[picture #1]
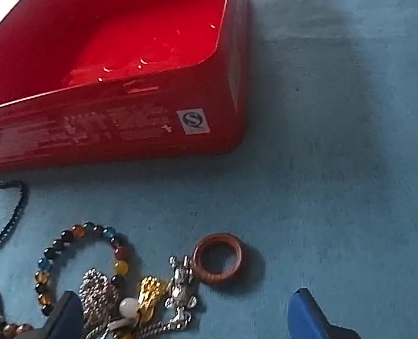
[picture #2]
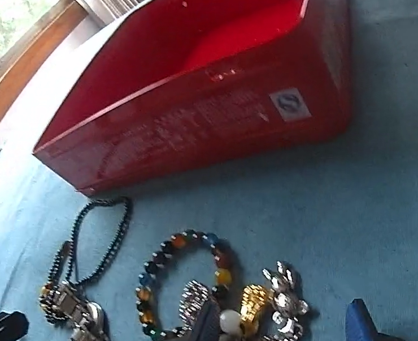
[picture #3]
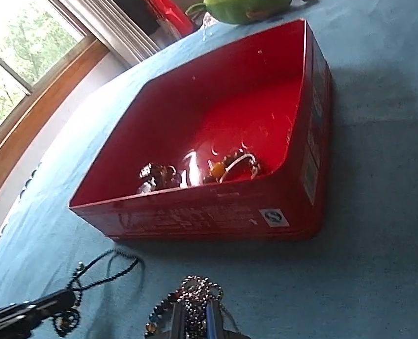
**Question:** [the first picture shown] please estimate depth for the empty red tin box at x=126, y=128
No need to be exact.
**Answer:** Roughly 213 mm

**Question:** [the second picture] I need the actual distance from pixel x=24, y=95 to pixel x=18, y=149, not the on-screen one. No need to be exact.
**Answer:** Roughly 1165 mm

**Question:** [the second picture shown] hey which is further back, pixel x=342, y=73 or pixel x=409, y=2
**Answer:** Pixel x=409, y=2

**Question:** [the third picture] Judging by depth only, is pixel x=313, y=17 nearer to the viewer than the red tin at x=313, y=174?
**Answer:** Nope

